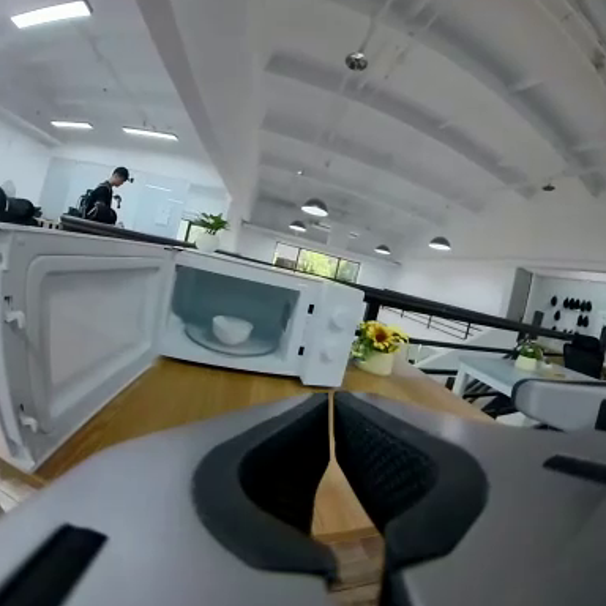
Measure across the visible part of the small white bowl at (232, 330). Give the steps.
True size ≈ 9.5 cm
Opposite edges: (211, 322), (248, 337)
Size in the image = sqrt((248 - 211)^2 + (337 - 322)^2) = 40 px
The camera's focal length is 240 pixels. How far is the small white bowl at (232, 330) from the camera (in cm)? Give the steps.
Distance from the camera = focal length * true size / size in the image = 240 * 9.5 / 40 = 57.0 cm
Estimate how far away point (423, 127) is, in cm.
318.9
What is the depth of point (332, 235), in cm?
601.7
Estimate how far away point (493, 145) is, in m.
3.158
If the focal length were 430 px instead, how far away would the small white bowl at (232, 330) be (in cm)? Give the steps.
Distance from the camera = focal length * true size / size in the image = 430 * 9.5 / 40 = 102.1 cm
